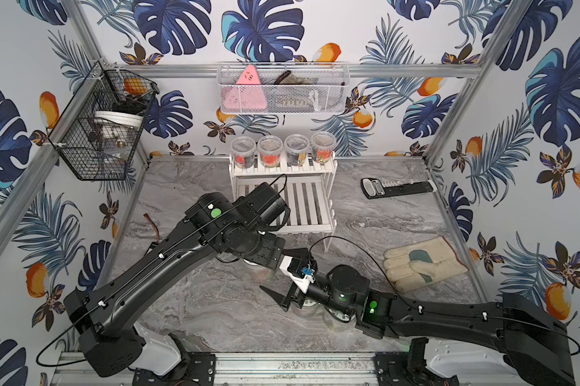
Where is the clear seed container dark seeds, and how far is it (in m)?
(297, 145), 0.809 m
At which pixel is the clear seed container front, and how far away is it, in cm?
(270, 147), 79.4 cm
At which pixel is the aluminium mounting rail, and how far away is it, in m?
(235, 370), 0.774 m
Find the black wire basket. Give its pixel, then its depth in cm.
(95, 139), 94.5 cm
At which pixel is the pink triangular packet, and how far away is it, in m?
(241, 97), 0.893 m
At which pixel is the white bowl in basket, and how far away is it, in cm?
(125, 119), 81.4 cm
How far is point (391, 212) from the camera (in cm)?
107.3
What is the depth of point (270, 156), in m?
0.80
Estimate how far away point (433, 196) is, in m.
1.14
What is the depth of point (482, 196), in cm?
97.0
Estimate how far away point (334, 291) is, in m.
0.57
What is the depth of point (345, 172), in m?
1.20
